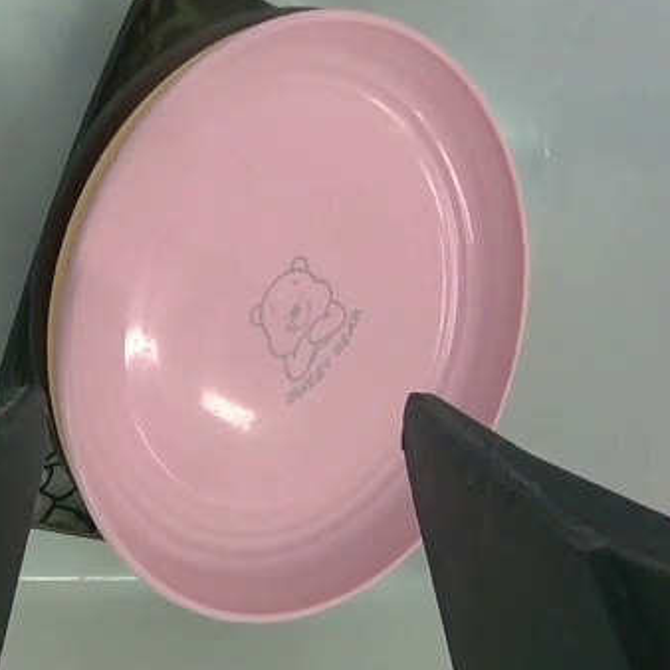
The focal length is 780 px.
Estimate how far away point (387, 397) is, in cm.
29.3
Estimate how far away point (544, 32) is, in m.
0.30
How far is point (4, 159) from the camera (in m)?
0.25
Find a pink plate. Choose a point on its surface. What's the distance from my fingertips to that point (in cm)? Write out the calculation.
Where the fingertips would meet: pixel (223, 408), depth ≈ 14.9 cm
Pink plate: pixel (296, 256), depth ≈ 25.7 cm
Ahead = object depth - fingertip depth = 25.7 - 14.9 = 10.8 cm
Right of the fingertips ≈ 2.3 cm
Down from the fingertips ≈ -3.7 cm
Distance = √(ahead² + right² + down²) = √(10.8² + 2.3² + (-3.7)²) = 11.6 cm
